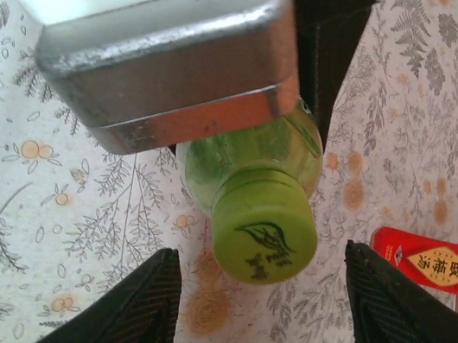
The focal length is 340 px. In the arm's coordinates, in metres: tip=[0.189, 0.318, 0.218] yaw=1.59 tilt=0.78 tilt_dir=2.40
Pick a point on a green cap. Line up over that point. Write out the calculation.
Green cap: pixel (263, 235)
Where the gripper would land: (262, 260)
Gap right in the picture ≈ -0.002 m
Gap up in the picture ≈ 0.008 m
Picture right, in the arm's axes = (cos(yaw), sin(yaw)) = (cos(1.59), sin(1.59)) = (-0.019, 1.000)
Picture up, in the arm's axes = (-sin(yaw), cos(yaw)) = (-1.000, -0.019)
Move = gap right * picture right + gap up * picture up = -0.002 * (-0.019, 1.000) + 0.008 * (-1.000, -0.019) = (-0.008, -0.002) m
Goal = tip + move = (0.189, 0.318) + (-0.008, -0.002) = (0.181, 0.316) m
Length of the move = sqrt((-0.008)^2 + (-0.002)^2) = 0.008 m
Already lined up (within 0.02 m)? 0.008 < 0.02, so yes
